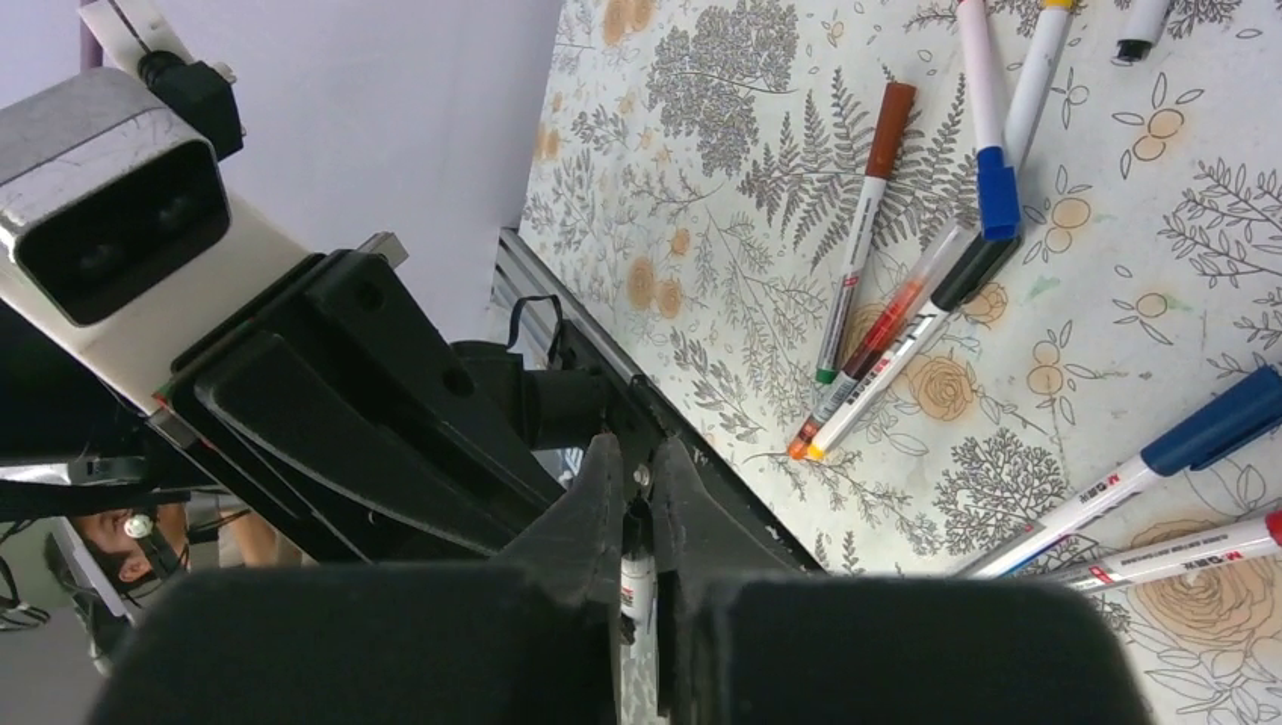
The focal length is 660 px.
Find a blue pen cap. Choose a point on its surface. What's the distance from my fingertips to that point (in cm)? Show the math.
Where the fingertips would meet: pixel (643, 446), depth: about 14.9 cm
Blue pen cap: pixel (1240, 416), depth: about 18.6 cm
Forward = object depth - fingertip depth = 18.6 - 14.9 = 3.7 cm
Right of the fingertips: about 17.1 cm
Down from the fingertips: about -0.4 cm
Total distance = sqrt(forward^2 + right^2 + down^2) = sqrt(3.7^2 + 17.1^2 + (-0.4)^2) = 17.5 cm
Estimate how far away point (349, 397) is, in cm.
17.6
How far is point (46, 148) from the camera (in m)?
0.123
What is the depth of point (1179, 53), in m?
0.206
